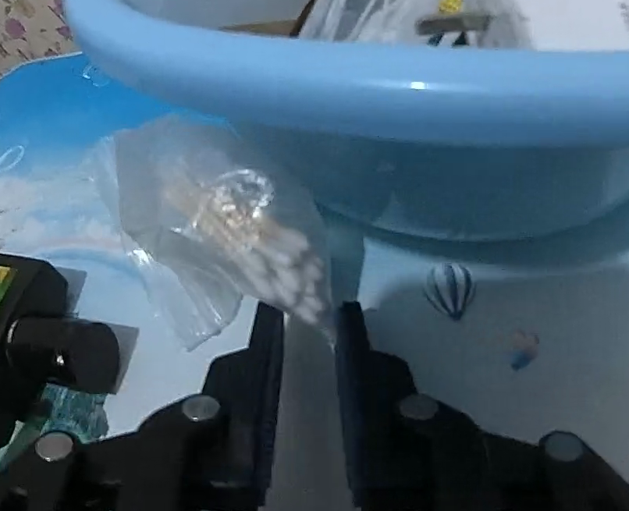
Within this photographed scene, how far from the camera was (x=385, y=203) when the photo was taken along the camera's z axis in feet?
0.38

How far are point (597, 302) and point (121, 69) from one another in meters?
0.14

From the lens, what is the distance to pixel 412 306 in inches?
5.54

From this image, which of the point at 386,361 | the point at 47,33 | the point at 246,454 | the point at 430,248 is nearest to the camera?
the point at 246,454

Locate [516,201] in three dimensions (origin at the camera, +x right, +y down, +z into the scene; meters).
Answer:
(0.048, -0.012, 0.106)

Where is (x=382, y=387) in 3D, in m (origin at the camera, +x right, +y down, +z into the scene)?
(0.013, 0.026, 0.091)

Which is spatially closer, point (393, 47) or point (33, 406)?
point (393, 47)

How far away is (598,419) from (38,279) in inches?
7.14

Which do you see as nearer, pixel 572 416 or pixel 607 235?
pixel 572 416

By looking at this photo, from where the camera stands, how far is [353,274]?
0.494ft

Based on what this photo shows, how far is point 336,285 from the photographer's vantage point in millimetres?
150

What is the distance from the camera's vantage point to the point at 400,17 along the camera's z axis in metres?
0.09

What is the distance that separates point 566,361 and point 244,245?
3.77 inches

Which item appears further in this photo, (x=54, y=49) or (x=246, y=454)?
(x=54, y=49)

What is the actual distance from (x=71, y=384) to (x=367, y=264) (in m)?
0.10

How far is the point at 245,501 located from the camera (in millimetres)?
72

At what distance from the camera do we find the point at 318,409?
0.423 ft

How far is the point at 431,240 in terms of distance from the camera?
0.494ft

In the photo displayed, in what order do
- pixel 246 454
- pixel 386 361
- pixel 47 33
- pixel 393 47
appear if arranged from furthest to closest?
pixel 47 33
pixel 386 361
pixel 246 454
pixel 393 47

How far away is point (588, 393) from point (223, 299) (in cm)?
11.1

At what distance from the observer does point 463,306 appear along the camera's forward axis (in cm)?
13.7

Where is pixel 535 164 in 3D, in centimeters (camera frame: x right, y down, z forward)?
(4.5, -1.7, 8.8)

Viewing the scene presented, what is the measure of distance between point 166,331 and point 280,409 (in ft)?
0.15
